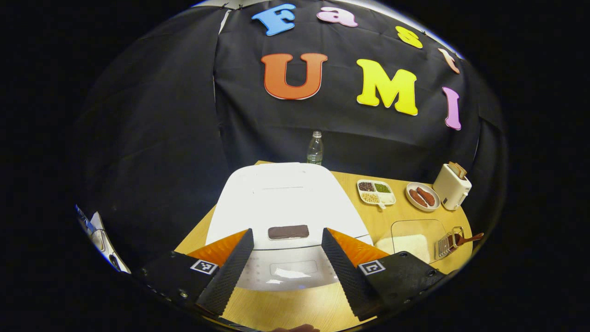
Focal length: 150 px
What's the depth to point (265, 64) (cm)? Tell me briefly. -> Point (265, 64) is at a depth of 57.5cm.
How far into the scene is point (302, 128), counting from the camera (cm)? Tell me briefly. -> The depth of point (302, 128) is 72.5cm.
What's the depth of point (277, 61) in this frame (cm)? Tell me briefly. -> The scene depth at point (277, 61) is 56.2cm.
